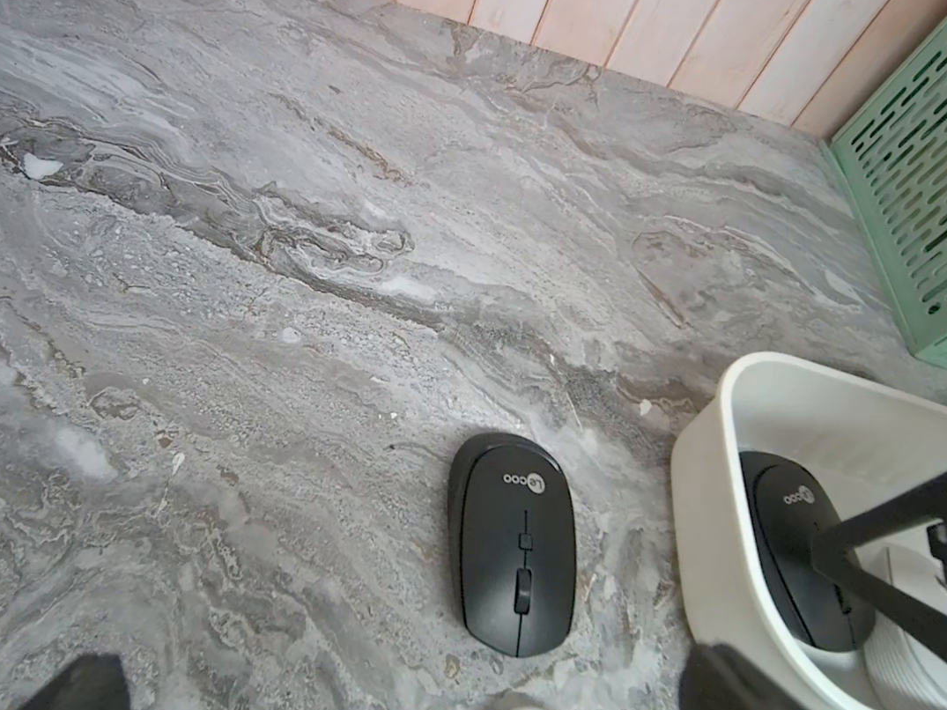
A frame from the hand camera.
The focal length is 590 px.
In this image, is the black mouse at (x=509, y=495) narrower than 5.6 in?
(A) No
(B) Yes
B
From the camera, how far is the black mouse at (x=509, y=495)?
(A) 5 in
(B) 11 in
B
